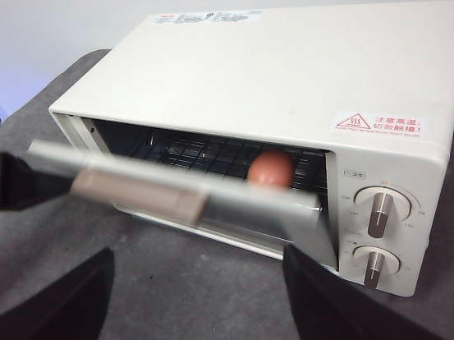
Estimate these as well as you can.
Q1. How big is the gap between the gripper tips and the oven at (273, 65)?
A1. 25 cm

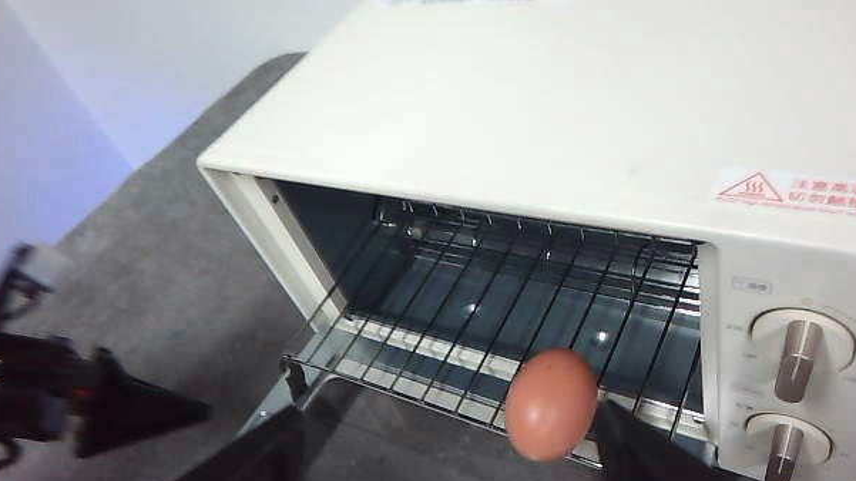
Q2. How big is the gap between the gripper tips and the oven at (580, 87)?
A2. 24 cm

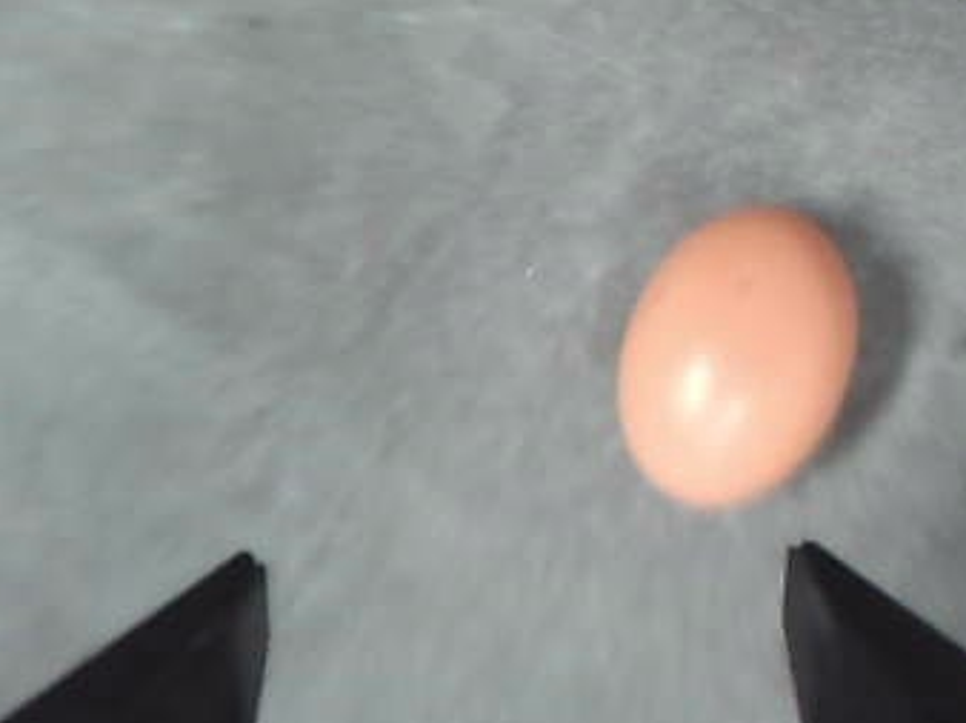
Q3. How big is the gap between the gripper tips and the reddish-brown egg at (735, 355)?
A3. 12 cm

